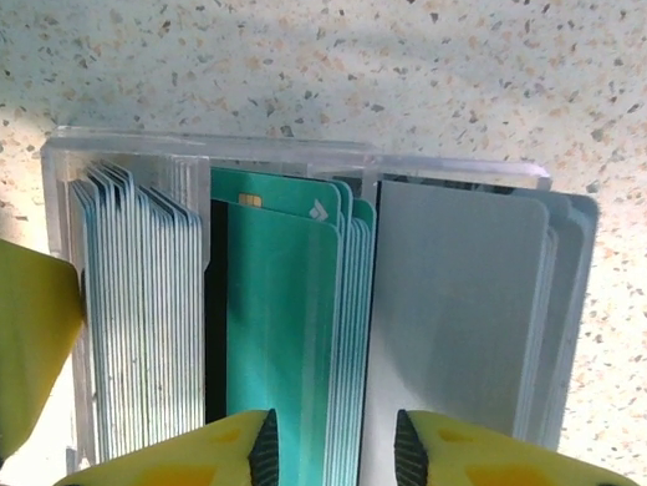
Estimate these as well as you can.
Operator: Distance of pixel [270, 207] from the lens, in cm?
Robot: 9.8 cm
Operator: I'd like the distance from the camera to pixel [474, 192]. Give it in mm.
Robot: 86 mm
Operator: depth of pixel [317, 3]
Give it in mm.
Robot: 141 mm
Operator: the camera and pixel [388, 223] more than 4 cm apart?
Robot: yes
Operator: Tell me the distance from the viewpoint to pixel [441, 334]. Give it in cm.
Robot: 8.9 cm
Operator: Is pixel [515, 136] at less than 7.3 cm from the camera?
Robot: no
